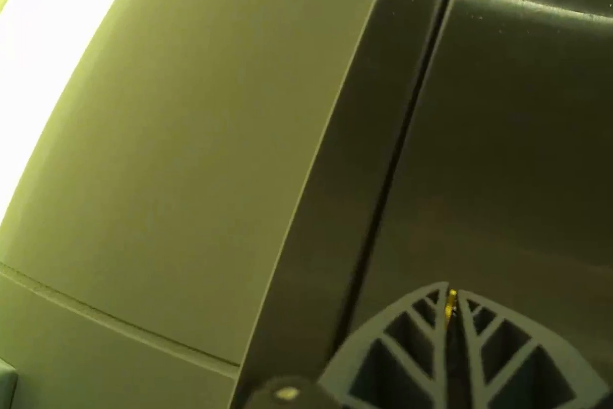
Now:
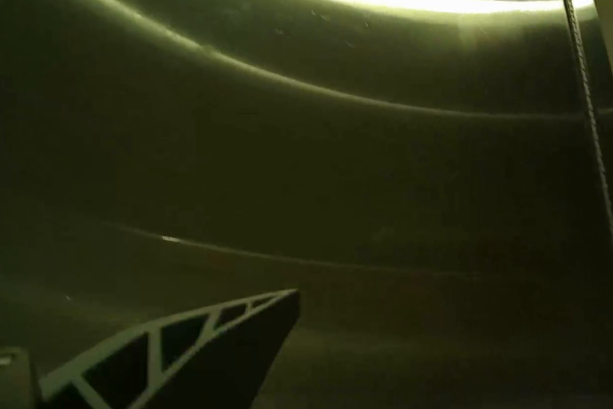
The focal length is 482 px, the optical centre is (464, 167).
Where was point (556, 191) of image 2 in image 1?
out of view
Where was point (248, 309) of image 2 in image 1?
on the gripper
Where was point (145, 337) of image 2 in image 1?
on the gripper
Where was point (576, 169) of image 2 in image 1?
out of view
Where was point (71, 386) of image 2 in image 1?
on the gripper
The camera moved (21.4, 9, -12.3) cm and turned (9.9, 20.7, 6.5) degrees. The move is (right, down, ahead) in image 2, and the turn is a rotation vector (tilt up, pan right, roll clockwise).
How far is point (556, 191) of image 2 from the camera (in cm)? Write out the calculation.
Match in image 1: out of view, so can't triangulate
Depth by eye ≈ 29.5 cm
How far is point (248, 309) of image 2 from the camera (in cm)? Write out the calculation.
Match in image 1: it moves with the camera, so can't triangulate
Depth by eye ≈ 9.2 cm
